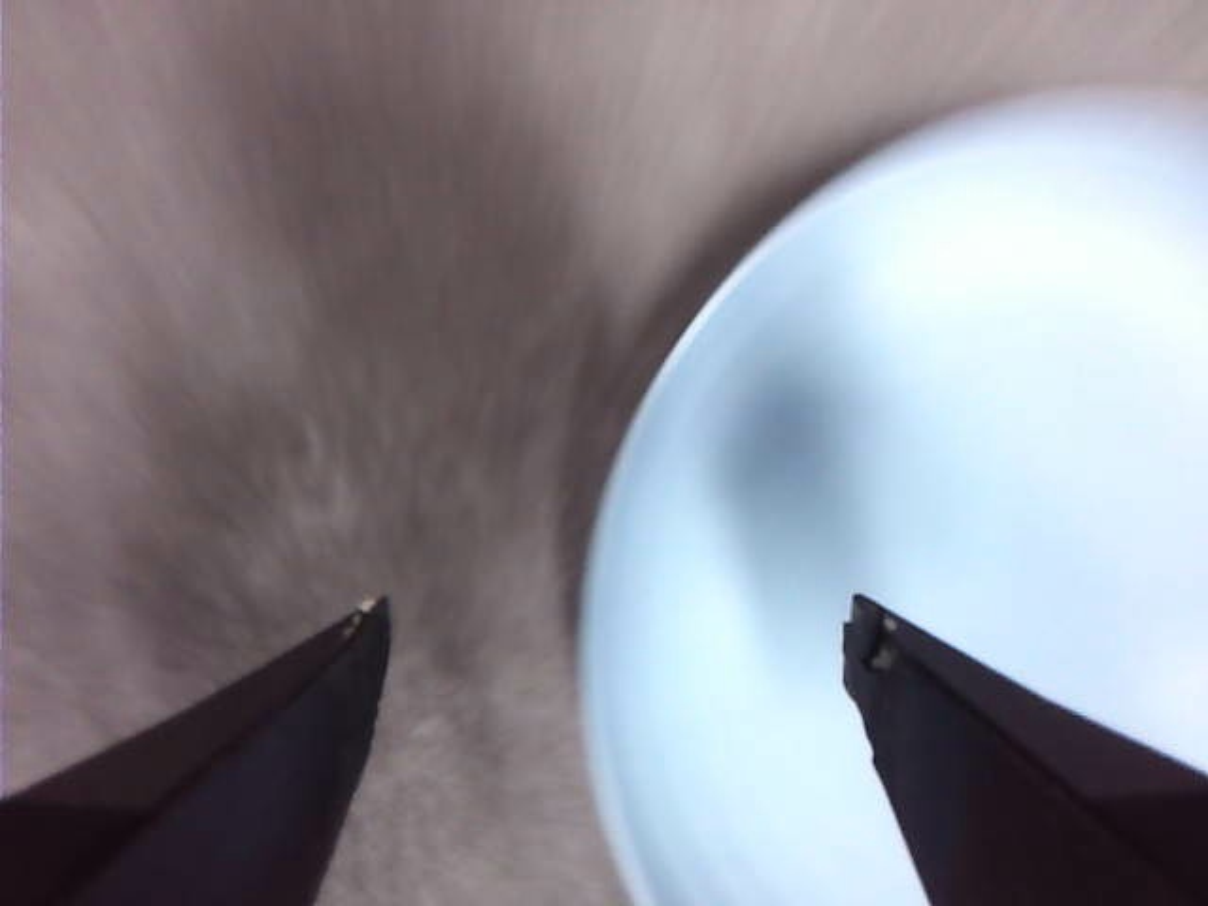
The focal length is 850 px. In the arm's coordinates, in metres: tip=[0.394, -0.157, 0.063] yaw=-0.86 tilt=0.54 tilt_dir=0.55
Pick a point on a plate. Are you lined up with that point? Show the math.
Plate: pixel (944, 512)
Going straight down, the gripper lands at: (601, 622)
Gap right in the image: about 0.076 m
Gap up in the image: about 0.022 m
Image right, in the arm's axes = (cos(yaw), sin(yaw)) = (cos(-0.86), sin(-0.86)) = (0.652, -0.758)
Image up, in the arm's axes = (-sin(yaw), cos(yaw)) = (0.758, 0.652)
Move = gap right * image right + gap up * image up = 0.076 * (0.652, -0.758) + 0.022 * (0.758, 0.652) = (0.066, -0.043) m
Target = tip + move = (0.394, -0.157) + (0.066, -0.043) = (0.460, -0.200) m
Length of the move = sqrt(0.066^2 + (-0.043)^2) = 0.079 m
Lined up (within 0.02 m)? 0.079 >= 0.02, so no
